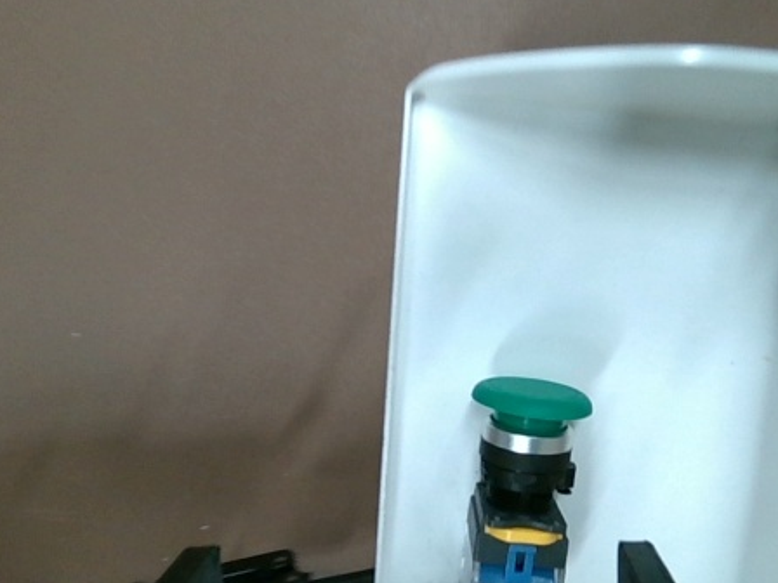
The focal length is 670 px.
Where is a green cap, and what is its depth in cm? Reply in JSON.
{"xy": [532, 405], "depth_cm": 20.1}
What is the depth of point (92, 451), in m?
0.316
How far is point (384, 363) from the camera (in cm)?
31.7
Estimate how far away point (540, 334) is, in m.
0.233
